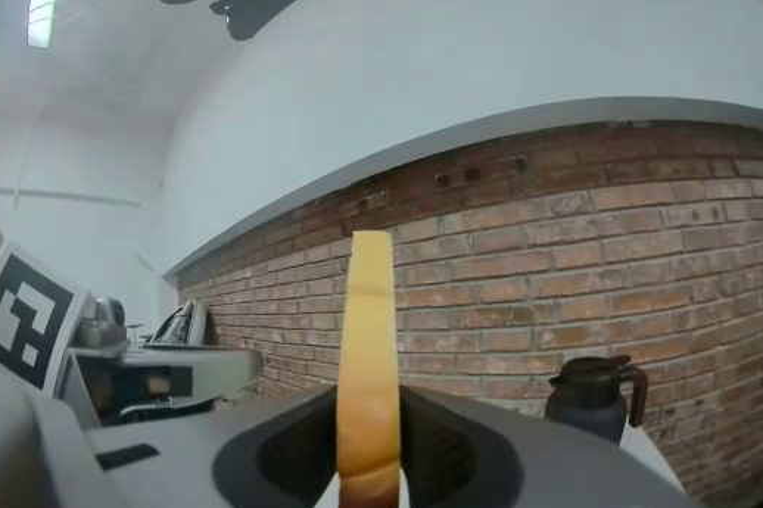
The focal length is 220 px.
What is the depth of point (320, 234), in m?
0.718
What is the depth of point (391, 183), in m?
0.592
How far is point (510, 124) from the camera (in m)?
0.363
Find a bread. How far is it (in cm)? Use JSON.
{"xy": [367, 389], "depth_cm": 8.5}
